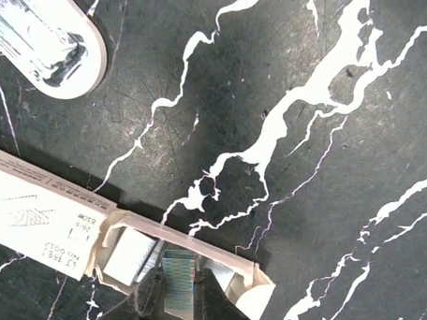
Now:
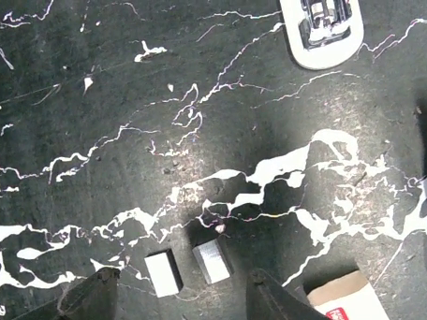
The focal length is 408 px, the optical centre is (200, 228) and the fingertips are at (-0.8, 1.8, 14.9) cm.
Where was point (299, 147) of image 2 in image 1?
out of view
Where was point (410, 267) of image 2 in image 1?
[27, 101]
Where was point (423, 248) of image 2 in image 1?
[15, 72]
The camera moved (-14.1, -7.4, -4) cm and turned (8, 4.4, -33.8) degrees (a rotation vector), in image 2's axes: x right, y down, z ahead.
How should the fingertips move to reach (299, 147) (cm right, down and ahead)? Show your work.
Same point in image 1: out of view, so can't triangulate
Estimated depth ≈ 18.8 cm
Right of the camera = (x - centre x) × depth / focal length = (299 - 200) × 18.8 / 408 = 4.6 cm
Down from the camera = (y - centre y) × depth / focal length = (147 - 228) × 18.8 / 408 = -3.7 cm
From the fingertips = (right, down, depth) - fingertips = (4.6, -3.7, 18.8) - (-0.8, 1.8, 14.9) = (5.4, -5.5, 3.9) cm
Would the fingertips close on that exact spot? no
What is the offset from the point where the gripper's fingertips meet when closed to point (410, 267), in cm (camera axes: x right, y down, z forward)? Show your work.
Same point in image 1: (27, 101)
Lens distortion: small
Corrected for the turn = (27, 101) rotated by (-8, -4.4, 33.8) degrees = (83, 75)
Shift in x = 83 - 410 = -327 px
Pixels from centre = 83 - 200 = -117 px
Depth = (focal length × move right - pixels from centre × move ahead) / shift = (408 × (-14.1) - (-117) × (-4)) / (-327) = (-5752.8 - 468) / (-327) = -6220.8 / (-327) = 19.0 cm
Right of the camera = (x - centre x) × depth / focal length = (410 - 200) × 19.0 / 408 = 9.8 cm
Down from the camera = (y - centre y) × depth / focal length = (267 - 228) × 19.0 / 408 = 1.8 cm
From the fingertips = (right, down, depth) - fingertips = (9.8, 1.8, 19.0) - (-0.8, 1.8, 14.9) = (10.6, 0.0, 4.1) cm
Would the fingertips close on that exact spot? no
